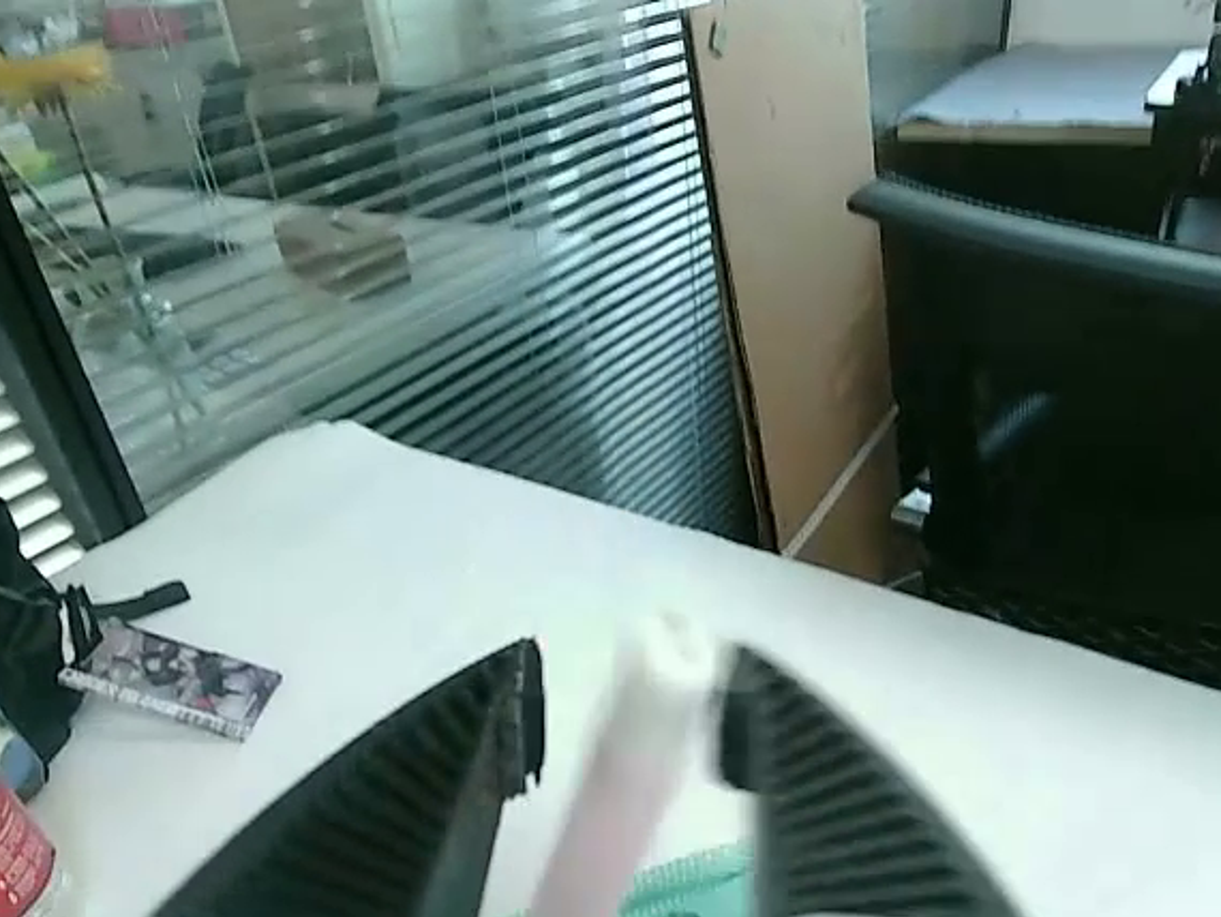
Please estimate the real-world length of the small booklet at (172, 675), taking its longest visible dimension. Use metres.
0.097
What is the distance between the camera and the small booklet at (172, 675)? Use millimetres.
517
